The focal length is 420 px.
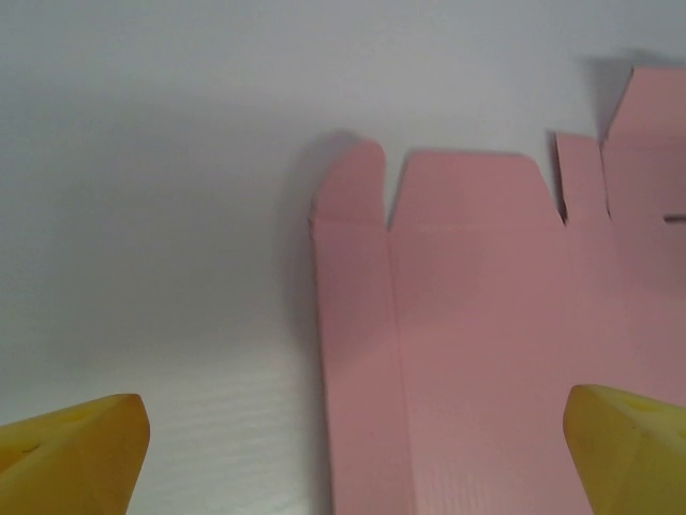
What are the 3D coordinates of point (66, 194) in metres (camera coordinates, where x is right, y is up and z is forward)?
(-0.088, 0.020, 0.134)

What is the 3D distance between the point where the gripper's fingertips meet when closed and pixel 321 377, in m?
0.066

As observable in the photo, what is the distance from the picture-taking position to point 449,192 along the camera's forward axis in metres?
0.190

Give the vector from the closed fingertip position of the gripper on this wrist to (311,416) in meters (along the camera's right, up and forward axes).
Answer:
(-0.012, -0.024, 0.062)

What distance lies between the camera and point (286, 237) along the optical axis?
0.523ft

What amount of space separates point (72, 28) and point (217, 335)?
11.5cm

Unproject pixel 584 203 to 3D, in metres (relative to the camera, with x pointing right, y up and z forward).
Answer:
(0.130, 0.029, 0.222)

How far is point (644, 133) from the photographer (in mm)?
247

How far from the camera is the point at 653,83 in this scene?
0.747ft

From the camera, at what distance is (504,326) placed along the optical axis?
192 millimetres

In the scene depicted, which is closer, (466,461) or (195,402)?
(195,402)

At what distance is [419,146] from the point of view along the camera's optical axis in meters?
0.187

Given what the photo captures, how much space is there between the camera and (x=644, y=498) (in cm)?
6.9

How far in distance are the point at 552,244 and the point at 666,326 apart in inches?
3.61

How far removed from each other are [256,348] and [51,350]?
63 millimetres

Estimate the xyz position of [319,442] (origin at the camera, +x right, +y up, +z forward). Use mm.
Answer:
(-7, -68, 155)

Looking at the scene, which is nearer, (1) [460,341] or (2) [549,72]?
(1) [460,341]

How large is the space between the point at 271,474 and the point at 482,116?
7.12 inches

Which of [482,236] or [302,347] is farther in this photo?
[482,236]

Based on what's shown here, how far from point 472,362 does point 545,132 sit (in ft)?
0.413

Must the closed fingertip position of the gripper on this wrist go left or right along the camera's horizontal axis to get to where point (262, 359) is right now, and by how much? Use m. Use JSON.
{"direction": "left", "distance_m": 0.030}

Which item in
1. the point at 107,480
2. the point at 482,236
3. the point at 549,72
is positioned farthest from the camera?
the point at 549,72

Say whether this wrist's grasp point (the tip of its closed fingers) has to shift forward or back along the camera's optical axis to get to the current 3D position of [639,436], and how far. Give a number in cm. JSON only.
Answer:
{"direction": "back", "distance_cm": 2.3}

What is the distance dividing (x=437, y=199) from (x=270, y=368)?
10.2cm

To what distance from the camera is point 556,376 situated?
0.654ft

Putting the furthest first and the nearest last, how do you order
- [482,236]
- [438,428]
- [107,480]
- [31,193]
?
[482,236] > [438,428] > [31,193] > [107,480]

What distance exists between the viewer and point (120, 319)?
0.445ft
